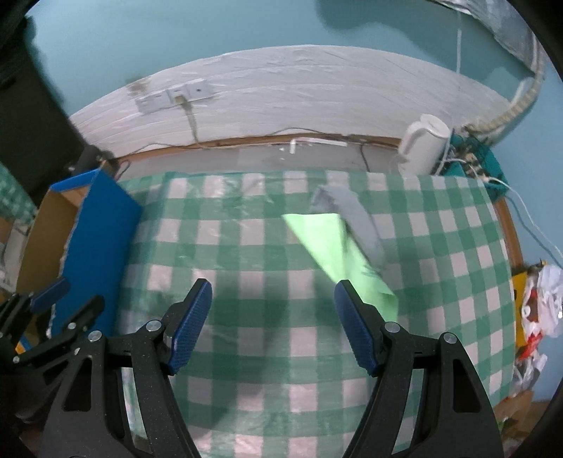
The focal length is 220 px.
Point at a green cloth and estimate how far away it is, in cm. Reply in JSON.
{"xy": [323, 234], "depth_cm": 25.4}
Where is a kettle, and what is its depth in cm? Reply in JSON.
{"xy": [423, 143], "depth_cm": 55.1}
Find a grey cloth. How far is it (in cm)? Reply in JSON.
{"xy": [329, 199], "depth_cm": 26.2}
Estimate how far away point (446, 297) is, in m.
0.215
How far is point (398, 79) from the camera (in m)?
0.521
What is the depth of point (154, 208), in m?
0.304
